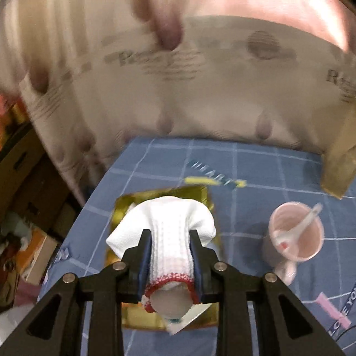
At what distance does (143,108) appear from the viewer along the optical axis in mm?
461

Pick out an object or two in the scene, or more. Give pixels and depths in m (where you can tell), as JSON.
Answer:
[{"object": "pink mug", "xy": [311, 242]}, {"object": "gold tray", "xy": [203, 193], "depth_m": 0.297}, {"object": "red cuff", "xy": [171, 278], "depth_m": 0.082}]

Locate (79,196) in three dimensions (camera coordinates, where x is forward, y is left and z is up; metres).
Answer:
(0.655, 0.437, -0.076)

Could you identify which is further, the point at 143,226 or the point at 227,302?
the point at 143,226

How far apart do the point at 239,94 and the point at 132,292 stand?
44.0cm

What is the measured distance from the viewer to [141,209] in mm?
136

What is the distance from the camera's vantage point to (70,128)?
0.517m

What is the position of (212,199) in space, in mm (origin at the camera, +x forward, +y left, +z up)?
(339, -72, -45)

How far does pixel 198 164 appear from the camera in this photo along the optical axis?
42.1 cm

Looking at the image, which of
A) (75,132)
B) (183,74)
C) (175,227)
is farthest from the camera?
(75,132)

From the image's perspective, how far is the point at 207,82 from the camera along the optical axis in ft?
1.179

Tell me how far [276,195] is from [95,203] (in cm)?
41.3

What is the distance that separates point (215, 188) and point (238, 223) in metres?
0.098

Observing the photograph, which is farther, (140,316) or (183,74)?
(183,74)

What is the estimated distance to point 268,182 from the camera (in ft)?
1.160

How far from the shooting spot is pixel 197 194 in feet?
1.009

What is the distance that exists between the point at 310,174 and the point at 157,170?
0.421m

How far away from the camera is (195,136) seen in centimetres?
48.7
